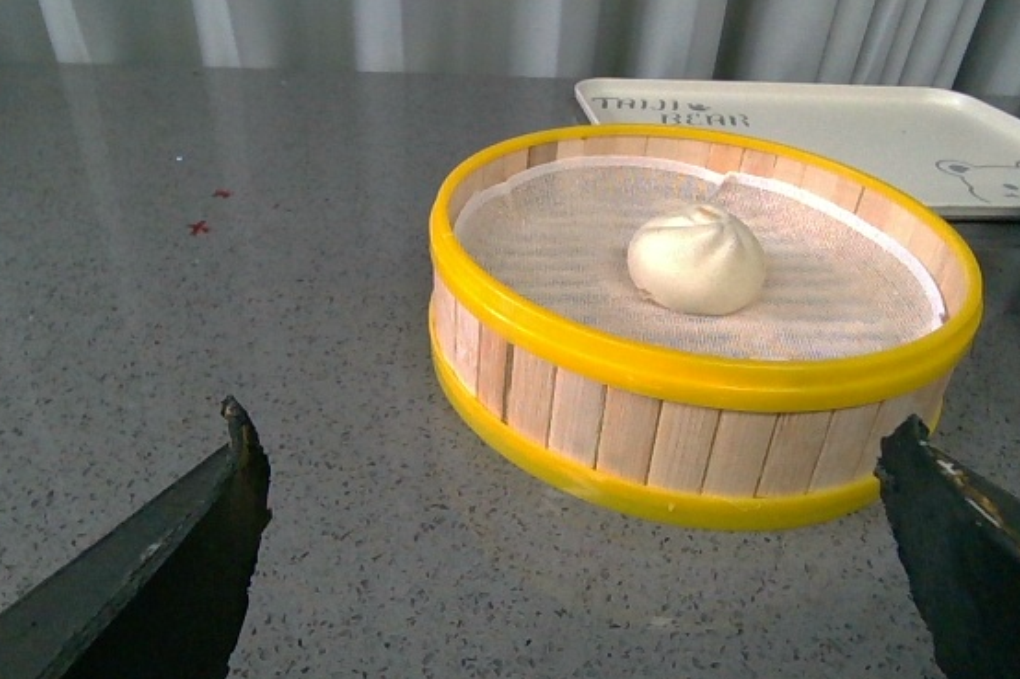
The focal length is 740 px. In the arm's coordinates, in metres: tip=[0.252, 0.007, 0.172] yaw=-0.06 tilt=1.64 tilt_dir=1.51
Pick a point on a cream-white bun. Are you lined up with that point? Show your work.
Cream-white bun: pixel (696, 260)
Spot straight below the gripper: below the picture
Gap right in the picture ≈ 0.071 m
Gap up in the picture ≈ 0.189 m
Picture right, in the arm's axes = (cos(yaw), sin(yaw)) = (cos(-0.06), sin(-0.06)) = (0.998, -0.060)
Picture up, in the arm's axes = (-sin(yaw), cos(yaw)) = (0.060, 0.998)
Move = gap right × picture right + gap up × picture up = 0.071 × (0.998, -0.060) + 0.189 × (0.060, 0.998) = (0.082, 0.184) m
New position = tip + move = (0.252, 0.007) + (0.082, 0.184) = (0.334, 0.191) m
Distance to move = √(0.082² + 0.184²) = 0.201 m
Lined up (within 0.02 m)? 0.201 ≥ 0.02, so no
